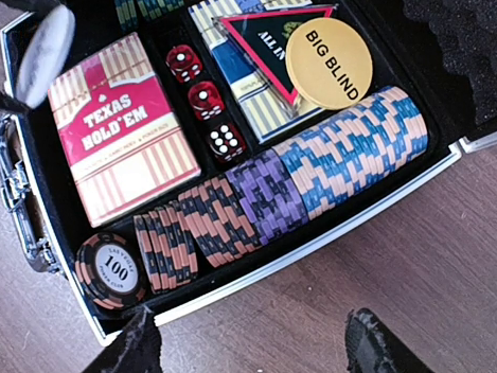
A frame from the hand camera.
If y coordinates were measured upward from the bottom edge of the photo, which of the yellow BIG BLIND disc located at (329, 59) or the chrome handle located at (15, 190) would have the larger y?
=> The yellow BIG BLIND disc
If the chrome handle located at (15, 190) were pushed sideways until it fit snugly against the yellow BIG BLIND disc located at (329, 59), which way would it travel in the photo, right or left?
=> Right
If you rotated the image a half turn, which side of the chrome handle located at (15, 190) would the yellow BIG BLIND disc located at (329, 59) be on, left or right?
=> Left
